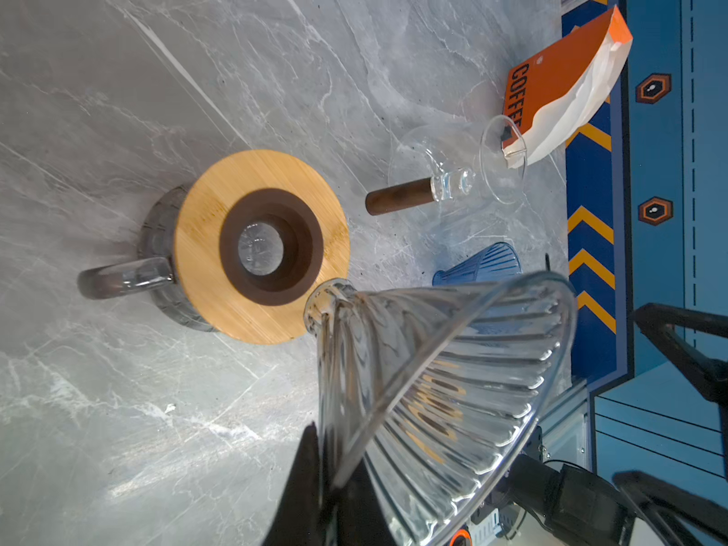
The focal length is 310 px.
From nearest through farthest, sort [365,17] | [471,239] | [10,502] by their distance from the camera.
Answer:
[10,502] → [365,17] → [471,239]

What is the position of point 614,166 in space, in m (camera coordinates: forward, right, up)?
(0.639, 0.469, 0.190)

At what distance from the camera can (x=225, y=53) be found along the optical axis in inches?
9.54

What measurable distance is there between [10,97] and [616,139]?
0.843 m

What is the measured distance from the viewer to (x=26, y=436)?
0.571 feet

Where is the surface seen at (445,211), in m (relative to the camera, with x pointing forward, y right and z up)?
(0.421, 0.105, 0.077)

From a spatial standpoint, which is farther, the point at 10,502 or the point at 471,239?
the point at 471,239

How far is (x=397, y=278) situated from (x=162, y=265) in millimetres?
264

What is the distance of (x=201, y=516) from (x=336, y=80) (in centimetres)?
39.5

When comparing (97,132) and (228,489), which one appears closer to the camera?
(97,132)

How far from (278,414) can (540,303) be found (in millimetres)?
248

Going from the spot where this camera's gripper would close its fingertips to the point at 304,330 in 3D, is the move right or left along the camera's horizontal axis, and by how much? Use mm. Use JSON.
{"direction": "left", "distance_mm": 24}

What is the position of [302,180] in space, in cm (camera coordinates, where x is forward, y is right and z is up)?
(17.1, -3.6, 5.0)

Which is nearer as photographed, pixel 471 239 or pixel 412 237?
pixel 412 237

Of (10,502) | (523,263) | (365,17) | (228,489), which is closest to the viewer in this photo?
(10,502)

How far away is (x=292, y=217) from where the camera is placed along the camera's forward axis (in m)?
0.172

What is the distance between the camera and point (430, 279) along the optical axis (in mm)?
406

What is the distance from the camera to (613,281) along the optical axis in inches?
26.06

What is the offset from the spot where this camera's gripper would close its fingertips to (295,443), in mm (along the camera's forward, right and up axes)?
(200, -57, -106)

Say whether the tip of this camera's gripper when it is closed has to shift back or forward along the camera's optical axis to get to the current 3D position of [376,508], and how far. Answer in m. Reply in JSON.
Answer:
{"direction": "back", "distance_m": 0.030}

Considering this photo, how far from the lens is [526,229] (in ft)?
1.801

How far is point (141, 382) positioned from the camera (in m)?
0.213

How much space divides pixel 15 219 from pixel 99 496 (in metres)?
0.187

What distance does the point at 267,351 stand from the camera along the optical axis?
274 mm

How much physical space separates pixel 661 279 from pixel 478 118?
448 millimetres

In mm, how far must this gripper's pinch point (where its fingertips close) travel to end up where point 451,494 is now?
71

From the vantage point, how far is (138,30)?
0.203 metres
